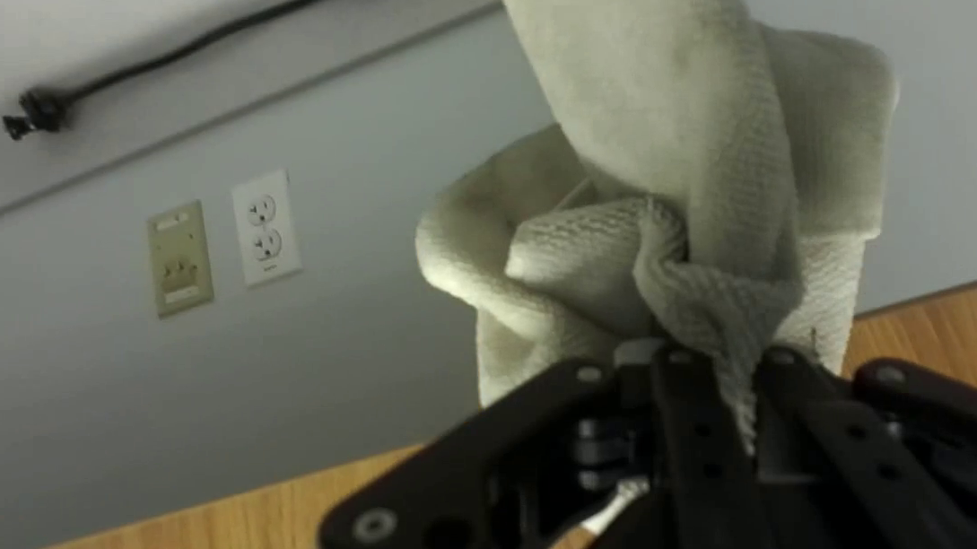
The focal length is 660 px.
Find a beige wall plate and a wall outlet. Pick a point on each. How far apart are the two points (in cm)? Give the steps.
Beige wall plate: pixel (179, 252), depth ≈ 74.2 cm
Wall outlet: pixel (263, 213), depth ≈ 72.5 cm
Difference across the image ≈ 11.0 cm
Depth difference = 74.2 - 72.5 = 1.7 cm
Total distance = √(difference across the image² + depth difference²) = √(11.0² + 1.7²) = 11.1 cm
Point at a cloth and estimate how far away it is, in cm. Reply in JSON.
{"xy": [669, 218], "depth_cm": 14.8}
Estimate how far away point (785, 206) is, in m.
0.137
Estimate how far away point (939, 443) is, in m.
0.111
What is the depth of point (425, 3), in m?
0.727
